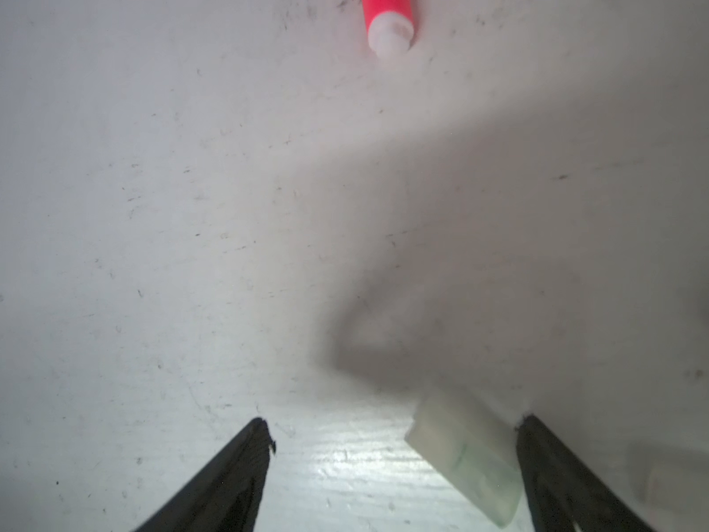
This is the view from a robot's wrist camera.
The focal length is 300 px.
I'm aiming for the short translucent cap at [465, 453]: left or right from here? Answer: right
